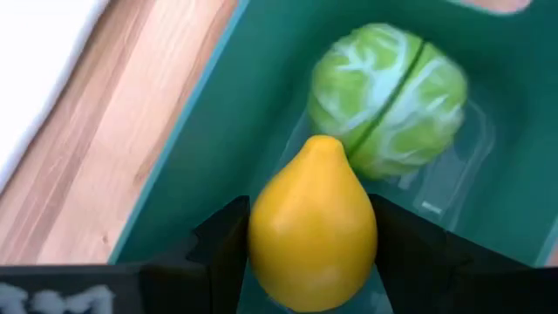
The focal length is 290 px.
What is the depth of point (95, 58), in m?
0.159
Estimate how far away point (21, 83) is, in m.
0.157
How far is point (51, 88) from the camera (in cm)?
15.4
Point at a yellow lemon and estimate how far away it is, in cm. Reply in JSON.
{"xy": [314, 231], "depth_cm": 7.9}
